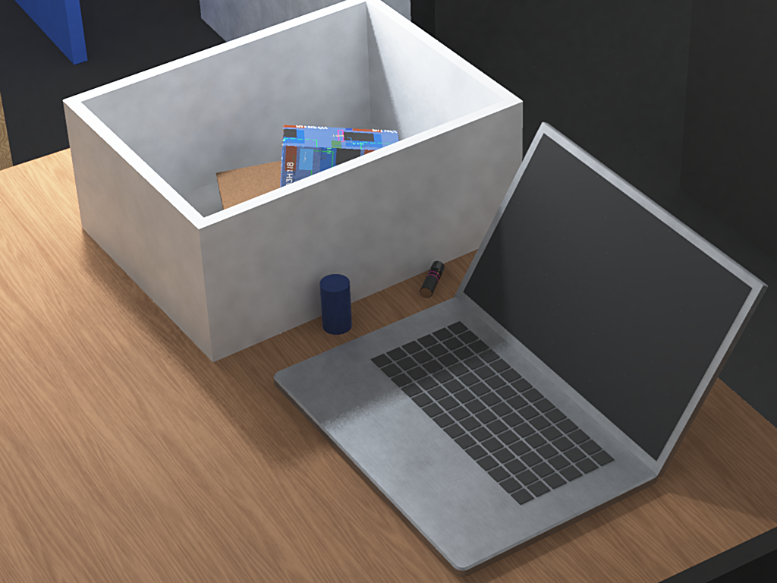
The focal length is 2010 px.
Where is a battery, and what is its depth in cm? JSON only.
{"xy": [432, 279], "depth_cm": 216.6}
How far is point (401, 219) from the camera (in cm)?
214.0
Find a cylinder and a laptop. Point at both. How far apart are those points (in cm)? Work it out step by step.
Cylinder: at (335, 304), depth ≈ 209.2 cm
Laptop: at (536, 365), depth ≈ 204.4 cm
Offset across the image ≈ 21.5 cm
Depth offset = 209.2 - 204.4 = 4.8 cm
Total distance = √(offset across the image² + depth offset²) = √(21.5² + 4.8²) = 22.0 cm
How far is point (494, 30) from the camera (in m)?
4.437
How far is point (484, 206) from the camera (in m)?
2.204
